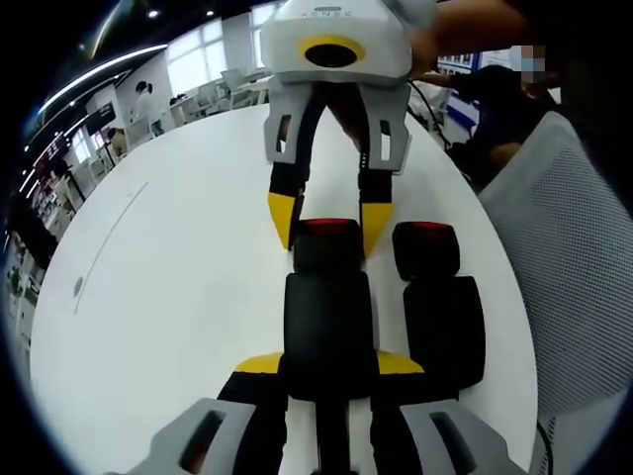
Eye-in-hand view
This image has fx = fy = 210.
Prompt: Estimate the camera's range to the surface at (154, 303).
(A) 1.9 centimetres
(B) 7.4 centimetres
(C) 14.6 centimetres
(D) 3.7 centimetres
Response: (C)

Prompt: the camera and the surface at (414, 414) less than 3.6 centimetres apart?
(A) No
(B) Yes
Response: (A)

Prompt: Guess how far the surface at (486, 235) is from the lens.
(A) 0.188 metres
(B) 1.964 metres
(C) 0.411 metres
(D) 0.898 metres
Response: (A)

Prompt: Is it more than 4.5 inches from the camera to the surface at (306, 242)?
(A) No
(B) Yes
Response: (B)

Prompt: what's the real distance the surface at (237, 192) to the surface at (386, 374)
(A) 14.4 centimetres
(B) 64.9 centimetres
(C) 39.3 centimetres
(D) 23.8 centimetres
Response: (D)

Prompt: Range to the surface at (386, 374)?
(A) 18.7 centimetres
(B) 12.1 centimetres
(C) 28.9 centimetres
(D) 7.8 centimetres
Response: (D)

